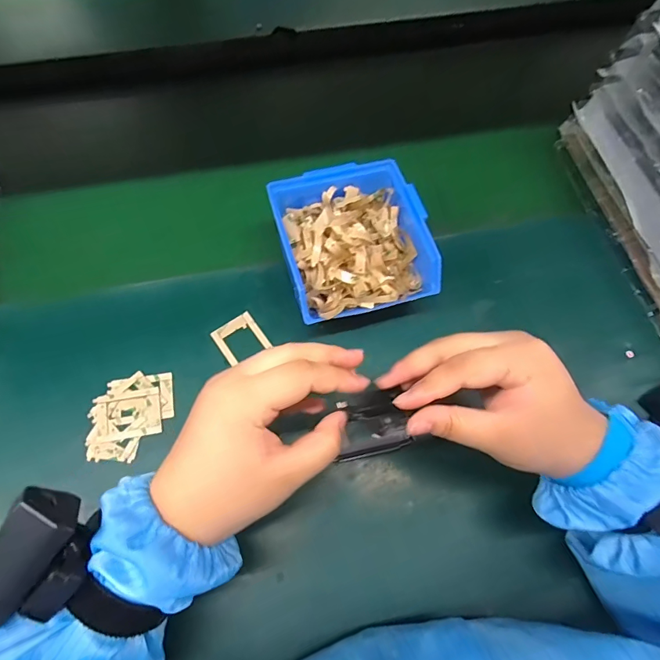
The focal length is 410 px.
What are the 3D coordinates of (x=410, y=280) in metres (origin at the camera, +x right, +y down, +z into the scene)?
(0.072, -0.044, 0.385)

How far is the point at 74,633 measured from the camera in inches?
7.60

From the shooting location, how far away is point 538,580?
317 mm

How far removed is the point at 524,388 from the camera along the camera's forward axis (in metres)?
0.249

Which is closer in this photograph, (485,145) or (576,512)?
(576,512)

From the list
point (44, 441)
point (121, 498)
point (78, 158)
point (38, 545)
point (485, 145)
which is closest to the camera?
point (38, 545)

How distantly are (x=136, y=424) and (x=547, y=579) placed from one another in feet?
1.144

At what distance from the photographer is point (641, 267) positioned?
422 mm

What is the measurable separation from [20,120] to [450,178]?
0.683 meters

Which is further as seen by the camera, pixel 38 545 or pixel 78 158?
pixel 78 158

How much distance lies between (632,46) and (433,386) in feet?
1.276

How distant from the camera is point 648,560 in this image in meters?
0.254

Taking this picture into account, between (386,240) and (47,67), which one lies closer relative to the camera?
(386,240)

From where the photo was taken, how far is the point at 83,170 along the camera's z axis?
2.389 ft

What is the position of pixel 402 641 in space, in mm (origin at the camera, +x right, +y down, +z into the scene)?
(43, 187, 240)

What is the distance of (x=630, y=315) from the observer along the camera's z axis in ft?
1.408

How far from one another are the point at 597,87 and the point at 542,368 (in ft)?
1.170

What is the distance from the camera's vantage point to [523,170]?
603mm

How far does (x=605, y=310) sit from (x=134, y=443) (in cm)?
47.5

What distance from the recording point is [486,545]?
333 millimetres

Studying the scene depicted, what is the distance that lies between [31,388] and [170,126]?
0.593 m

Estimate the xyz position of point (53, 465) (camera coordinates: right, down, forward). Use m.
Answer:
(-0.227, 0.111, 0.322)

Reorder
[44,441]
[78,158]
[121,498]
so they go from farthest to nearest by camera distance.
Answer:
[78,158] → [44,441] → [121,498]
